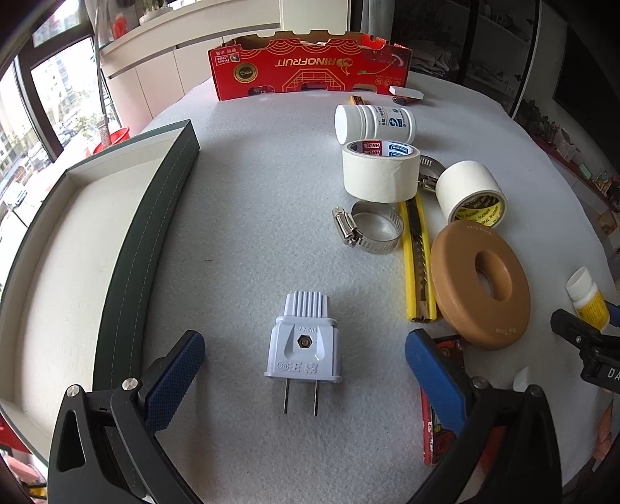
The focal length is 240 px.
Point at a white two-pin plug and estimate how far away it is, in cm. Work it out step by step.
Location: (304, 336)
Opposite edges: (269, 349), (339, 355)
Apparent size = sqrt((339 - 269)^2 + (355 - 349)^2) = 70 px
Actual size ≈ 2.9 cm
Distance = focal length * actual size / apparent size = 240 * 2.9 / 70 = 9.9 cm
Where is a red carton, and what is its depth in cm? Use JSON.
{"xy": [285, 62], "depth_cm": 23.6}
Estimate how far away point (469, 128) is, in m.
0.243
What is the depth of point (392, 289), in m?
0.124
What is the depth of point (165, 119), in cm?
26.3
